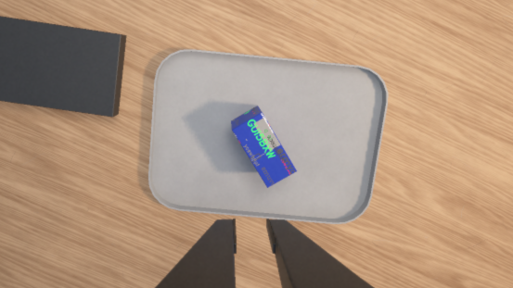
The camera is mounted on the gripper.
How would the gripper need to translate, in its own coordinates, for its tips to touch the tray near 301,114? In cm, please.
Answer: right: 8.0 cm, up: 0.6 cm, forward: 25.2 cm
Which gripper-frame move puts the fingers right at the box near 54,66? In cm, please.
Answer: left: 20.4 cm, up: 6.4 cm, forward: 23.2 cm
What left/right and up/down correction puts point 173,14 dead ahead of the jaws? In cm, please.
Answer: left: 7.3 cm, up: 12.4 cm
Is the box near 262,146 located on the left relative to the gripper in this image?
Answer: no
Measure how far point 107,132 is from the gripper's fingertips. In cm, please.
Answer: about 30.0 cm
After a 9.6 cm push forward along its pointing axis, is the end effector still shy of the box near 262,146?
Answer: yes
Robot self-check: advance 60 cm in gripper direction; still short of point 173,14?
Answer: no
